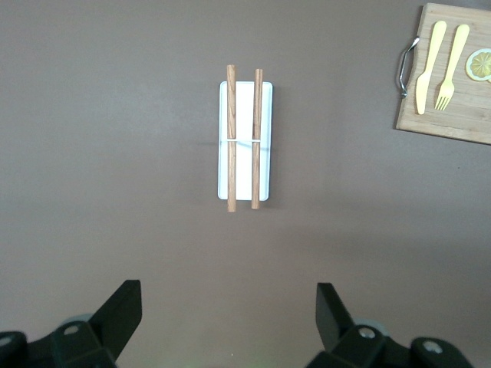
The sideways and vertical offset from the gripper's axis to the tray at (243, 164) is 0.1 cm to the right and 7.0 cm up.
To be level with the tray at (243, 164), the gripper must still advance 40.5 cm.
